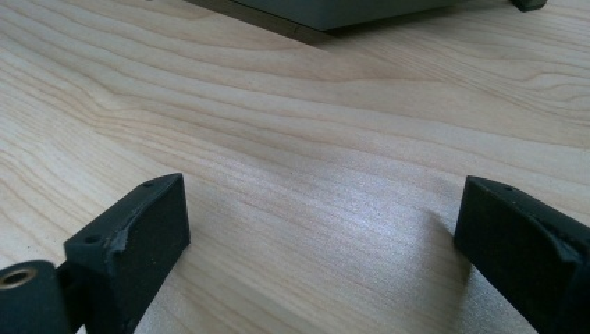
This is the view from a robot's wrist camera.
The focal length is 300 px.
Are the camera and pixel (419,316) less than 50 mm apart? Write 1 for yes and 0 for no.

0

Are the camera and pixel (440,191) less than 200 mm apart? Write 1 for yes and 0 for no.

1

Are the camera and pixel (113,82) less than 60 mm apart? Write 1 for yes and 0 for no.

0

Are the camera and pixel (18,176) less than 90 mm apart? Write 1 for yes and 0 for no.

0

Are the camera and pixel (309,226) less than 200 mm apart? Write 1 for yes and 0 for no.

1

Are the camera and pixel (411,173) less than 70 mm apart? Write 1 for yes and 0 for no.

0

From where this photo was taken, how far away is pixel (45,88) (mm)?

135 mm.

